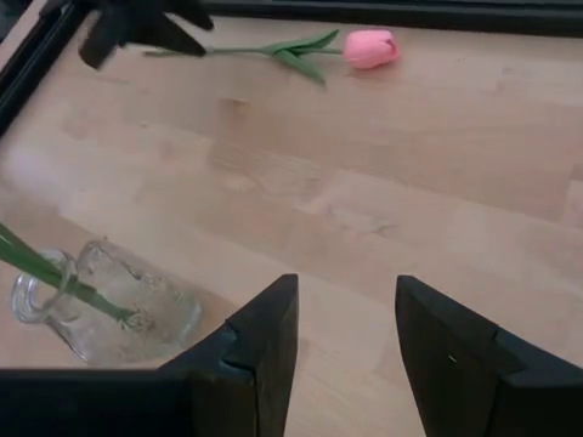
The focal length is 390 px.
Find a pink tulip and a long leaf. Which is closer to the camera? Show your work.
Pink tulip: pixel (372, 50), depth ≈ 35.1 cm
Long leaf: pixel (282, 55), depth ≈ 41.2 cm
Comparison: 35.1 < 41.2
Closer to the camera: pink tulip
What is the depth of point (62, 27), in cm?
58.6
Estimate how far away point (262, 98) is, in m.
0.401
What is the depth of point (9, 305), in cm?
42.0
